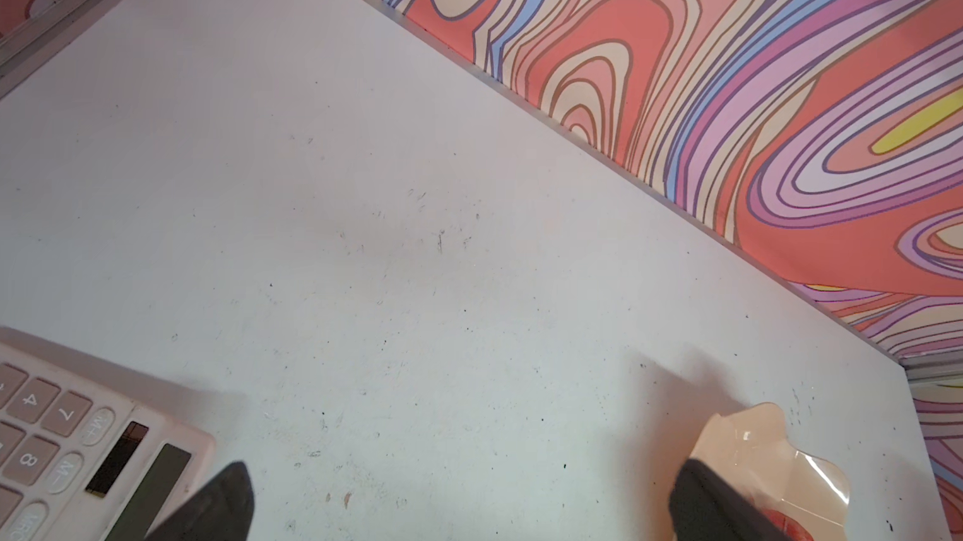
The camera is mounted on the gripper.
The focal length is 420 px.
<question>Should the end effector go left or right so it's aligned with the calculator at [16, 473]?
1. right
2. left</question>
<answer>2</answer>
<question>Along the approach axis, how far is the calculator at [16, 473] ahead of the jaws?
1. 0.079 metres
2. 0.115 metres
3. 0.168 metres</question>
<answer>1</answer>
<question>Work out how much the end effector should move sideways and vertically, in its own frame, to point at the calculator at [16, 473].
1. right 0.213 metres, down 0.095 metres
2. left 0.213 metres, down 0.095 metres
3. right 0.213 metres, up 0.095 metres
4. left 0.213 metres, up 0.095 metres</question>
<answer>2</answer>
